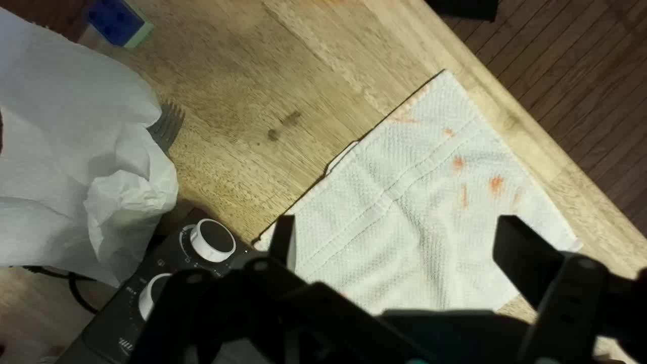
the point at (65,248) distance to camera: 37.4 centimeters
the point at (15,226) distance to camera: 33.8 centimeters
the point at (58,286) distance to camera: 43.1 centimeters
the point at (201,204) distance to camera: 40.6 centimeters
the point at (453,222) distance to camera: 42.2 centimeters
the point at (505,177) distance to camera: 41.2 centimeters
